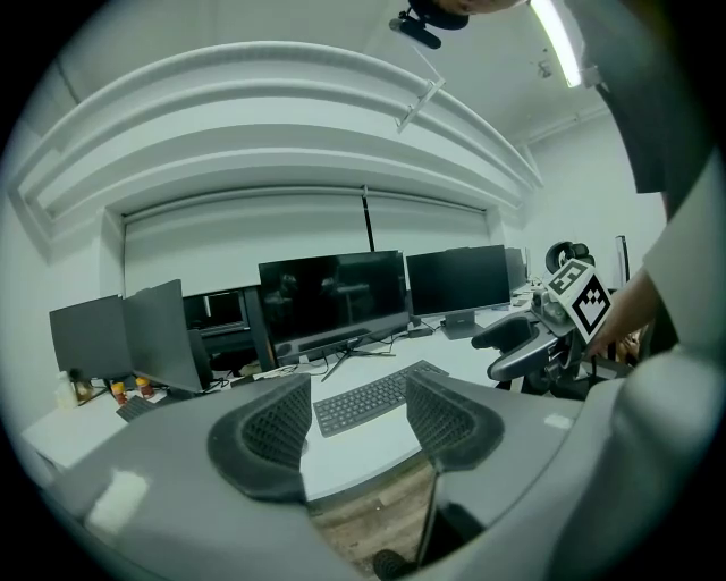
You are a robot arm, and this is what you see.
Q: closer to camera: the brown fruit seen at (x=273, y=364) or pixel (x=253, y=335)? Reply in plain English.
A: I don't see the brown fruit anywhere in the frame.
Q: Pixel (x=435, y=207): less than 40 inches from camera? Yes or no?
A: no
